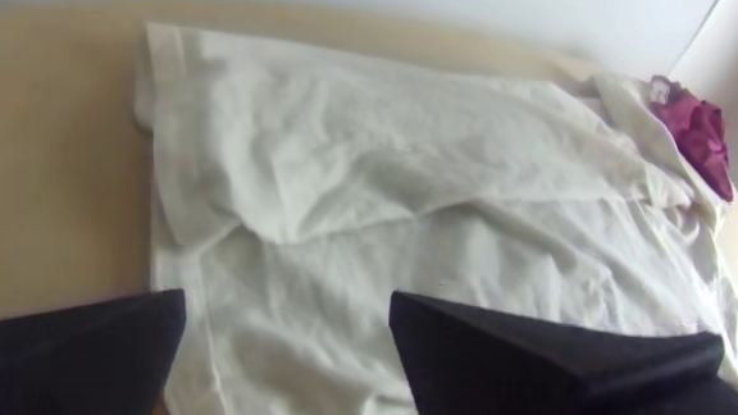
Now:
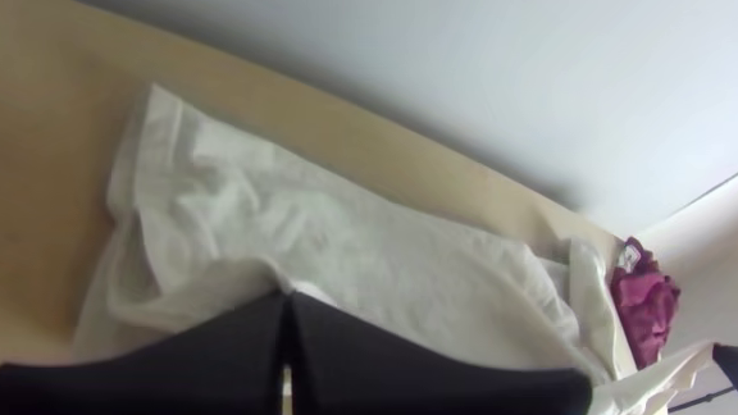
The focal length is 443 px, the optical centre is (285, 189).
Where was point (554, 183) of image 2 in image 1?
[563, 43]
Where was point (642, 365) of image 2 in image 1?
[713, 181]
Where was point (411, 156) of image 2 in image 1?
[411, 37]
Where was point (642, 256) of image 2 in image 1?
[671, 87]
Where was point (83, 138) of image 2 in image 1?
[102, 88]
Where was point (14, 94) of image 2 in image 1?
[28, 76]
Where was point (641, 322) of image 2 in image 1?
[696, 142]
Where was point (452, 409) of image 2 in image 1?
on the gripper
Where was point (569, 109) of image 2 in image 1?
out of view
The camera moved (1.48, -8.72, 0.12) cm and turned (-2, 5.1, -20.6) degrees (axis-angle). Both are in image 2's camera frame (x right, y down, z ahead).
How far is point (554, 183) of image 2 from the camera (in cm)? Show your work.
Same point in image 1: (563, 43)
Lens distortion: too large to triangulate
Depth by eye ≈ 73.6 cm
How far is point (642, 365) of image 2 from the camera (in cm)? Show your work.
Same point in image 1: (713, 181)
Lens distortion: too large to triangulate
Depth by eye ≈ 51.0 cm
